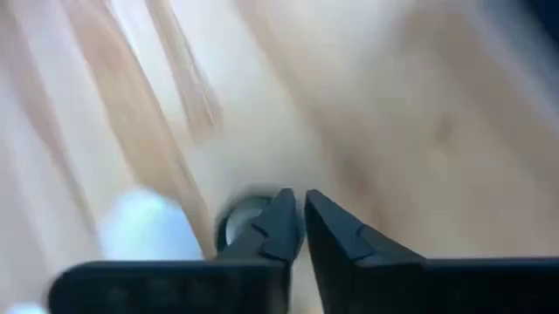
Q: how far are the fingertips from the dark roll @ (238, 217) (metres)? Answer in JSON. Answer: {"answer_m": 0.106}
